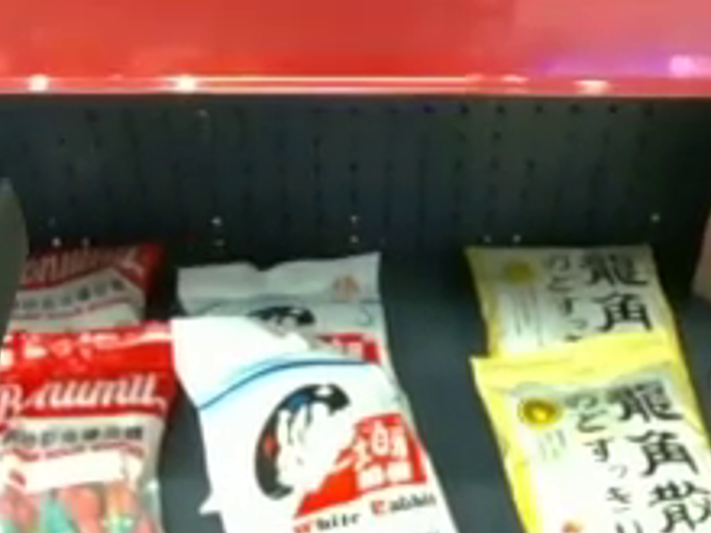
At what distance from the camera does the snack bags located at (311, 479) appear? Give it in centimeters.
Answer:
57.2cm.
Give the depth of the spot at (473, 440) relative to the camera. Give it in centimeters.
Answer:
The camera is 63.1cm from the spot at (473, 440).
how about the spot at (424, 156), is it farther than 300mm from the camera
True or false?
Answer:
True
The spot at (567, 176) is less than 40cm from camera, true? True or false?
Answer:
False
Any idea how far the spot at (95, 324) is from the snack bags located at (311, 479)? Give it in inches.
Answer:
Looks like 7.4in.
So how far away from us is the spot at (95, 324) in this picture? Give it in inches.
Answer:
That's 26.4in.
